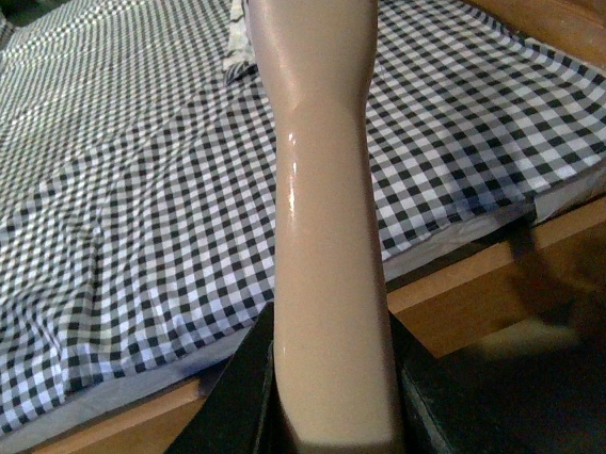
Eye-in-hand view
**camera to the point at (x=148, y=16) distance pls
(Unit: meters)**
0.968 m.

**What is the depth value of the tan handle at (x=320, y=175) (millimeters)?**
94 mm.

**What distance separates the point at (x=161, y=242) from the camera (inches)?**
18.8 in.

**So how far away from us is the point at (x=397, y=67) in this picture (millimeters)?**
524 mm.

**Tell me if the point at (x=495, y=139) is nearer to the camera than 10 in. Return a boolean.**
False

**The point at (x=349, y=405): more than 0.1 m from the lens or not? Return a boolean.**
False

